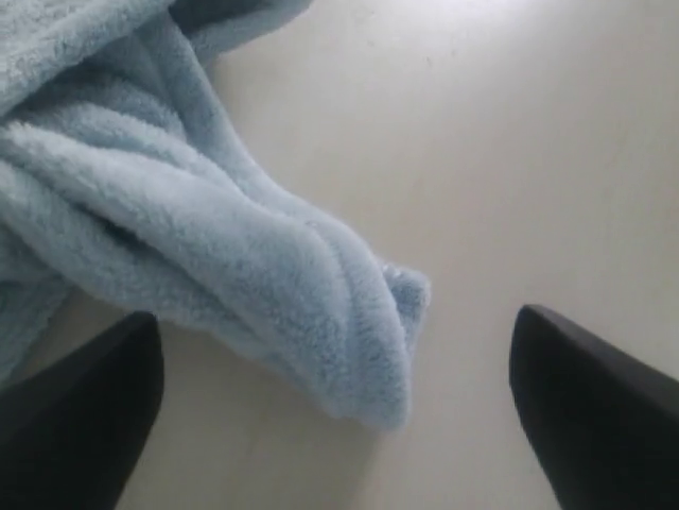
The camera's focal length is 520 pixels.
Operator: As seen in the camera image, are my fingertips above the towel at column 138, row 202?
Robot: No.
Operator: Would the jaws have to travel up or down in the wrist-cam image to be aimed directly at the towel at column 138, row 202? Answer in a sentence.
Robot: In my own camera frame, to point at the towel at column 138, row 202 I have to go up.
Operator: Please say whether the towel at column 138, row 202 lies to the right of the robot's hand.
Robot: no
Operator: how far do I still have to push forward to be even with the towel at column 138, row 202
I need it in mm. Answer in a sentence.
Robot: Counting only the direction the gripper points, the towel at column 138, row 202 is ahead of the jaw tips by 42 millimetres.
